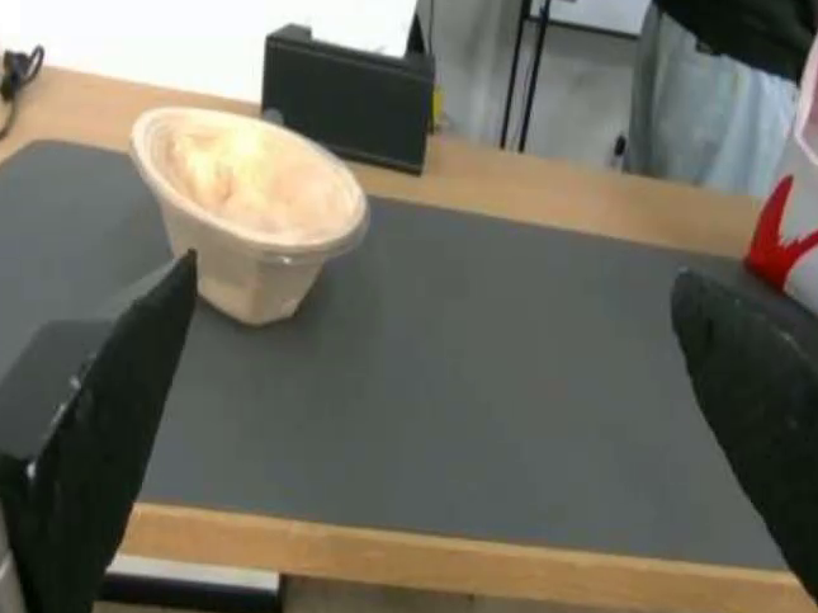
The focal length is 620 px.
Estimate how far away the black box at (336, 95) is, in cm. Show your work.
Physical size ≈ 19.8 cm
Edges: (263, 78), (430, 117)
Size in the image = √((430 - 263)² + (117 - 78)²) = 171 px
Distance = focal length × physical size / size in the image = 620 × 19.8 / 171 = 71.8 cm
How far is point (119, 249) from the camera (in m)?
0.45
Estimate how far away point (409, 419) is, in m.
0.37
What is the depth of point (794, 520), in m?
0.10
